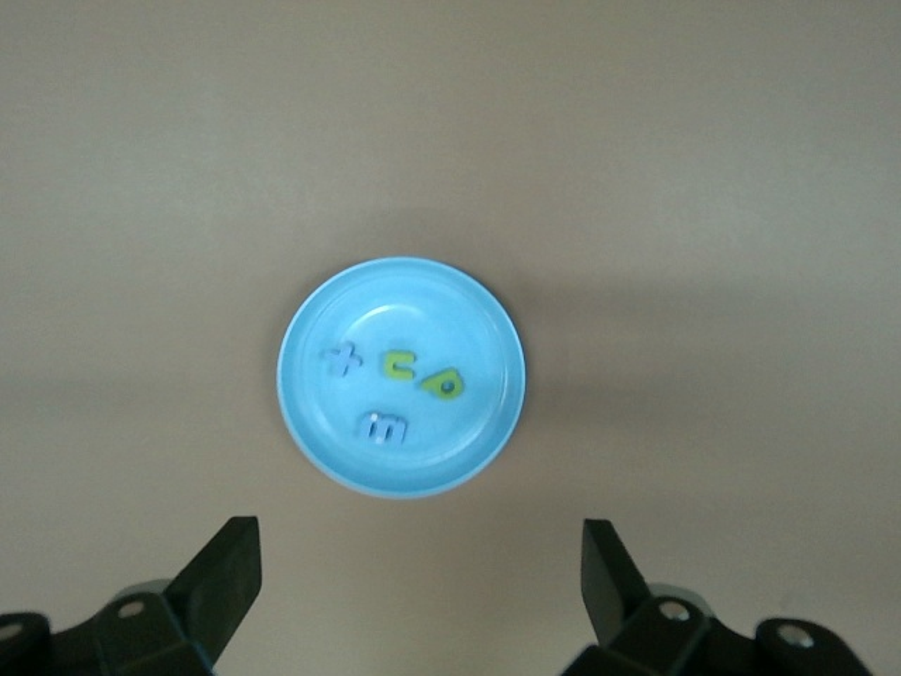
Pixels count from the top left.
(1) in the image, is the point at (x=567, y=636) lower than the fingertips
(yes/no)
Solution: Yes
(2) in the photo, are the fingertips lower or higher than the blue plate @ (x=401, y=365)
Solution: Lower
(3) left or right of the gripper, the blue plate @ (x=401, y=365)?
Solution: Left
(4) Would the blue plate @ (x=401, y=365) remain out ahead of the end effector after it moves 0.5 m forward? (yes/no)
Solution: No
